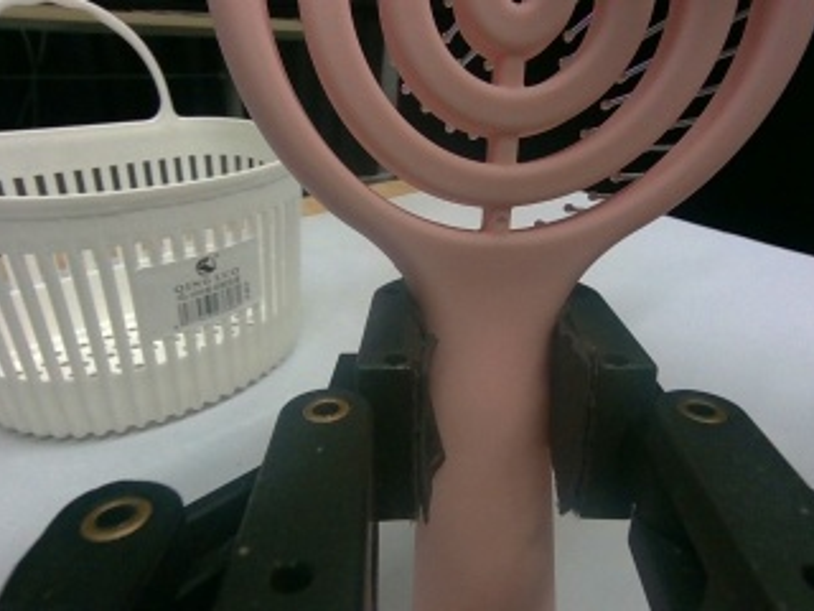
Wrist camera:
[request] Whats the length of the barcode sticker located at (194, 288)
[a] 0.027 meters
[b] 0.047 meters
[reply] [b] 0.047 meters
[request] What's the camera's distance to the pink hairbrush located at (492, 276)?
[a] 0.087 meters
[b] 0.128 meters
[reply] [a] 0.087 meters
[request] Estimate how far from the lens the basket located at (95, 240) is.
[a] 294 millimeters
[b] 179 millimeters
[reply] [b] 179 millimeters
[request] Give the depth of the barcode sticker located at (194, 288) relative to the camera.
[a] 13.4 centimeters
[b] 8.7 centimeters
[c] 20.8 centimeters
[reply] [c] 20.8 centimeters
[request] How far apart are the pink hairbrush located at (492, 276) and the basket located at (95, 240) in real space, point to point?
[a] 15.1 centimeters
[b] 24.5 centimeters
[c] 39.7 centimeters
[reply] [a] 15.1 centimeters
